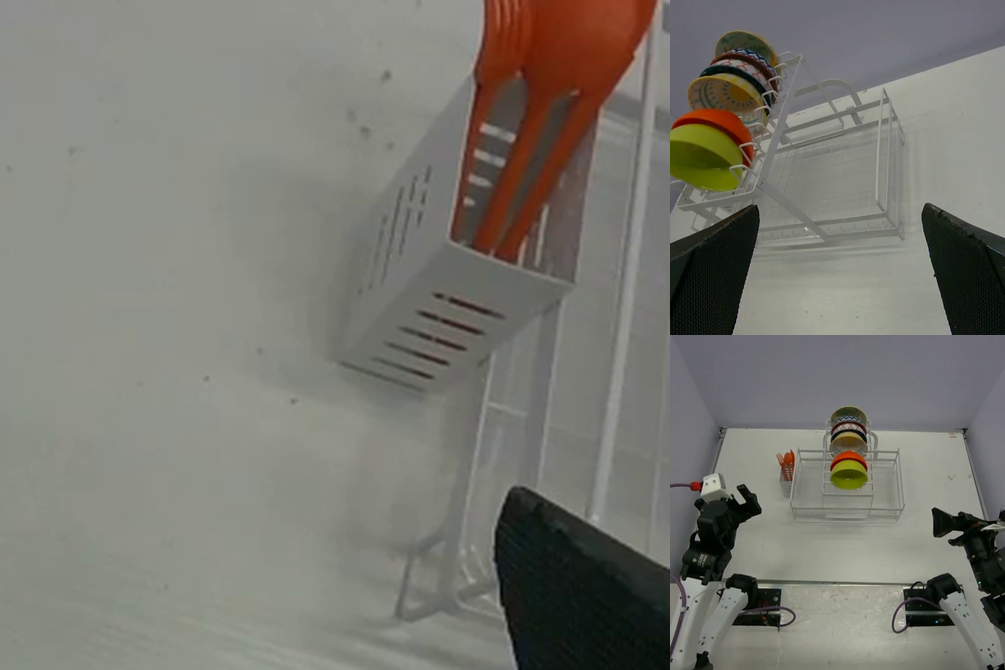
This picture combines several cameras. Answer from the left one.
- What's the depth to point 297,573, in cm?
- 39.9 centimeters
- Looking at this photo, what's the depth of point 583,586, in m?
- 0.112 meters
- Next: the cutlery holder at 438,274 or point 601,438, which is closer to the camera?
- Point 601,438
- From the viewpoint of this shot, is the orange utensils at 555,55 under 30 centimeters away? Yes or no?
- No
